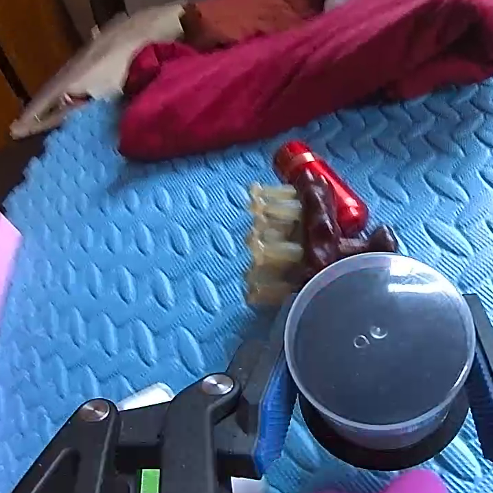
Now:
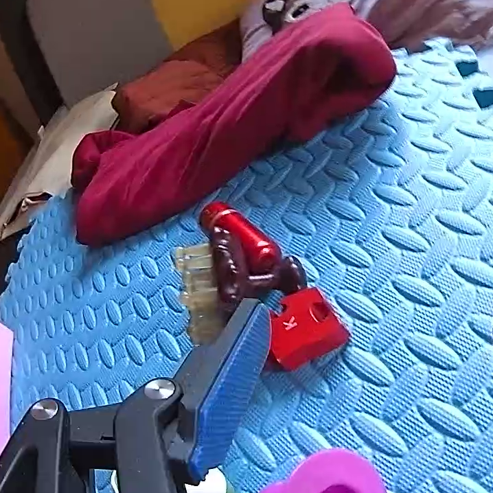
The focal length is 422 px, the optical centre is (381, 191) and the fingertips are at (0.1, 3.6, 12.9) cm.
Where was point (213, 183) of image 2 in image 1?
[291, 122]
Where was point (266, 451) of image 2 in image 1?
[310, 448]
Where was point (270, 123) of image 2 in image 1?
[375, 71]
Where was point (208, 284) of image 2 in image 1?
[281, 237]
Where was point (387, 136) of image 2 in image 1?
out of view
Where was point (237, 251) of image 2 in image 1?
[332, 206]
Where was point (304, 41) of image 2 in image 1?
out of view
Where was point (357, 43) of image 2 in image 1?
out of view
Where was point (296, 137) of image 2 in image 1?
[397, 94]
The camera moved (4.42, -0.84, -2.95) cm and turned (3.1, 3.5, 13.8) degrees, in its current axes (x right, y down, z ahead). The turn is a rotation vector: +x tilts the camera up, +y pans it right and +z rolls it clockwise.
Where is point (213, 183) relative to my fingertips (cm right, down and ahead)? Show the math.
Match in image 1: (291, 122)
Lens distortion: too large to triangulate
Depth by eye ≈ 31.2 cm
Right of the camera ≈ -13.1 cm
Down from the camera ≈ -0.6 cm
Offset = (right, down, depth) - fingertips = (-13.1, -0.6, 31.2) - (0.1, 3.6, 12.9) = (-13.2, -4.2, 18.3) cm
Between the fingers? no
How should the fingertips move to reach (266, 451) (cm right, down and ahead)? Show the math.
Match in image 1: (310, 448)
Lens distortion: too large to triangulate
Depth by eye ≈ 17.1 cm
Right of the camera ≈ -5.6 cm
Down from the camera ≈ 12.6 cm
Offset = (right, down, depth) - fingertips = (-5.6, 12.6, 17.1) - (0.1, 3.6, 12.9) = (-5.7, 9.0, 4.2) cm
Between the fingers? no
